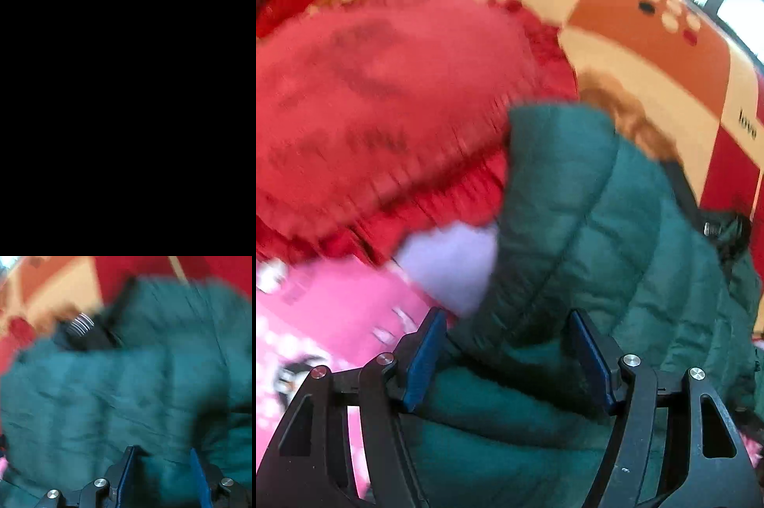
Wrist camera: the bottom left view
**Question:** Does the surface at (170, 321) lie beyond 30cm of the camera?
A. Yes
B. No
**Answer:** B

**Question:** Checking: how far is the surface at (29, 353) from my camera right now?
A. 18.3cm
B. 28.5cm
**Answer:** B

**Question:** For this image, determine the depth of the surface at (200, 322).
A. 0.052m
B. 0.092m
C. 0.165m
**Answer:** C

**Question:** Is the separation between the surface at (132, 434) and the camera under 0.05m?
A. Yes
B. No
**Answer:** B

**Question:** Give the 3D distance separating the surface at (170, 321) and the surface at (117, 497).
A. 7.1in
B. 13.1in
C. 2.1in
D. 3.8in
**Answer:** A

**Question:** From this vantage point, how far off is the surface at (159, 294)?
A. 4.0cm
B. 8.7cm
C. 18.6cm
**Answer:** C

